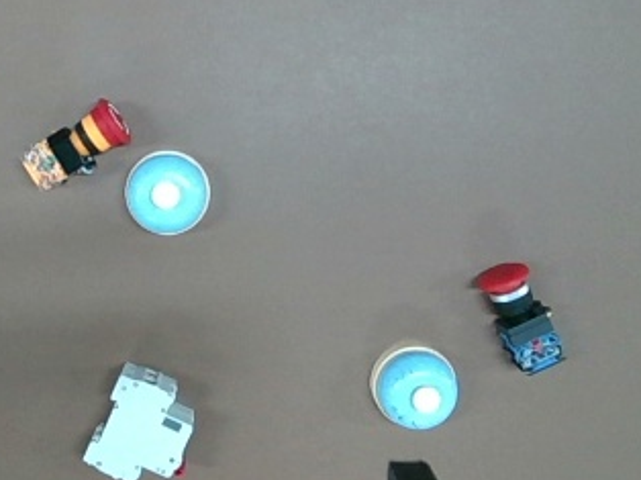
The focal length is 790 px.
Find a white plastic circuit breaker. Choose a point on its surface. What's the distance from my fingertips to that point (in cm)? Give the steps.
Where the fingertips would meet: at (154, 478), depth ≈ 16.4 cm
White plastic circuit breaker: at (145, 434), depth ≈ 58.7 cm
Ahead = object depth − fingertip depth = 58.7 − 16.4 = 42.3 cm
Right of the fingertips ≈ -3.4 cm
Down from the fingertips ≈ 12.1 cm
Total distance = √(ahead² + right² + down²) = √(42.3² + (-3.4)² + 12.1²) = 44.1 cm
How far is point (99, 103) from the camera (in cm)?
60.2
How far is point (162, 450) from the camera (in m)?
0.588
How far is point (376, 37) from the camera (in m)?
0.594
